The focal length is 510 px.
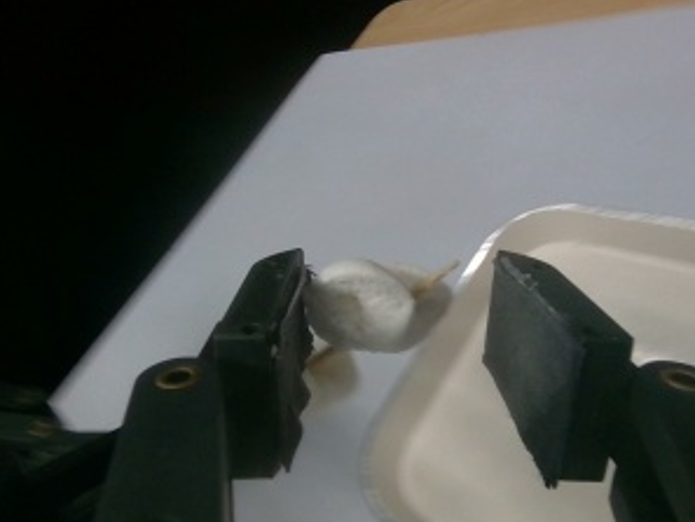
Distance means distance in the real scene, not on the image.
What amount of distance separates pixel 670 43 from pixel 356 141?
205mm

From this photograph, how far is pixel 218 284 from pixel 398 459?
22.4cm

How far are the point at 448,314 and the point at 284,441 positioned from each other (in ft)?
0.502

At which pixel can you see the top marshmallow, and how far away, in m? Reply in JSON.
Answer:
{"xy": [361, 305], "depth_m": 0.110}

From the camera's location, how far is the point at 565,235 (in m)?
0.226

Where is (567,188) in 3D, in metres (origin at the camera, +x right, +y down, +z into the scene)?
(0.107, -0.035, 0.248)

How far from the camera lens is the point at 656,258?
0.200 metres

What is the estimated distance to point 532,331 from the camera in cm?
8.6

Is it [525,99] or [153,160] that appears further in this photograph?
[153,160]

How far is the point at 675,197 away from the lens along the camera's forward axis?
21.3 centimetres

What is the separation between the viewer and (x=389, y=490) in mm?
204

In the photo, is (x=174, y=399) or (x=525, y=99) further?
(x=525, y=99)

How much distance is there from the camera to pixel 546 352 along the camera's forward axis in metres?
0.081

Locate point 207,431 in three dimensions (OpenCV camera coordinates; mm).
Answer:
(-17, 20, 60)

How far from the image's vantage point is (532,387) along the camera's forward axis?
86 millimetres

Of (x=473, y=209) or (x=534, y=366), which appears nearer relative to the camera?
(x=534, y=366)

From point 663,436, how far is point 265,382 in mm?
52

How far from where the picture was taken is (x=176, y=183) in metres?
0.763
